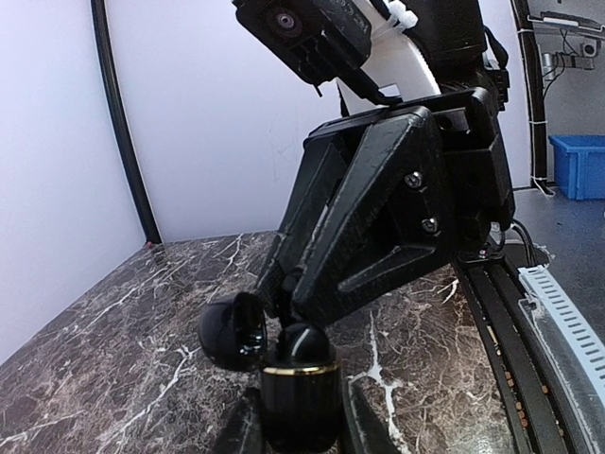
Prompt: How far is the surface at (337, 179) from where the picture was taken?
Response: The surface at (337, 179) lies at roughly 5.3 inches from the camera.

Prompt: Guess how far the surface at (74, 224) is from the lens.
Response: The surface at (74, 224) is at a depth of 24.5 inches.

Prompt: Next, the distance between the surface at (171, 286) and the surface at (73, 238).
Response: The vector from the surface at (171, 286) to the surface at (73, 238) has a length of 11.7 inches.

Prompt: please estimate depth for the surface at (368, 148)
Response: The surface at (368, 148) has a depth from the camera of 4.5 inches.

